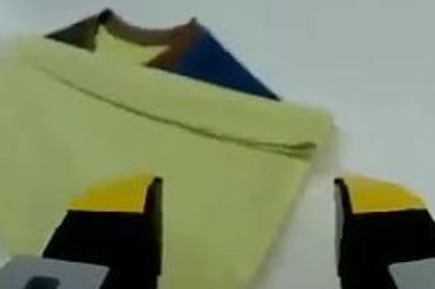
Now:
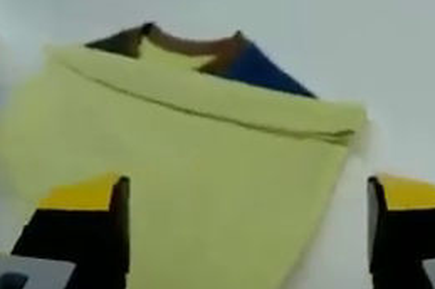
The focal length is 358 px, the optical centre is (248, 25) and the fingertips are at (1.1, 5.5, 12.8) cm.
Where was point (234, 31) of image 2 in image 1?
[190, 17]
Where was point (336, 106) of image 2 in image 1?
[297, 111]
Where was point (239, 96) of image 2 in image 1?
[191, 96]
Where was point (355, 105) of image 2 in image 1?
[319, 111]
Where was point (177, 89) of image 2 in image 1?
[129, 88]
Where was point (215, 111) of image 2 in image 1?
[167, 114]
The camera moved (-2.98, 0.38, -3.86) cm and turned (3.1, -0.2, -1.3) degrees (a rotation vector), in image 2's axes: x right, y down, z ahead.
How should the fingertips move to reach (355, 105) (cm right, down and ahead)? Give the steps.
Match in image 1: (319, 111)
Lens distortion: too large to triangulate
Estimated depth ≈ 20.9 cm
Right of the camera ≈ 6.6 cm
Down from the camera ≈ 4.9 cm
From the fingertips = (right, down, depth) - fingertips = (6.6, 4.9, 20.9) - (1.1, 5.5, 12.8) = (5.5, -0.6, 8.1) cm
Is that point where the fingertips would close? no
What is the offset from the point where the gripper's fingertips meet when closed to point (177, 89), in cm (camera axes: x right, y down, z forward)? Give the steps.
Match in image 1: (129, 88)
Lens distortion: too large to triangulate
Estimated depth ≈ 28.2 cm
Right of the camera ≈ -5.7 cm
Down from the camera ≈ 5.2 cm
From the fingertips = (right, down, depth) - fingertips = (-5.7, 5.2, 28.2) - (1.1, 5.5, 12.8) = (-6.8, -0.3, 15.4) cm
Is that point where the fingertips would close? no
